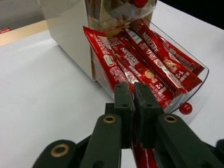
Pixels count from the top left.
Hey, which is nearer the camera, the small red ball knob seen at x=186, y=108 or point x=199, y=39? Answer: That's the small red ball knob seen at x=186, y=108.
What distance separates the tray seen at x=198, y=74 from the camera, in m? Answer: About 0.219m.
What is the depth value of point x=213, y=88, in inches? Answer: Estimated at 10.6in.
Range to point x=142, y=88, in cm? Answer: I'd estimate 9.6cm.
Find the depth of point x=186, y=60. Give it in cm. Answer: Its depth is about 22.0cm.
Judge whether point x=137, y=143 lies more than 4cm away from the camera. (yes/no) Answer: Yes
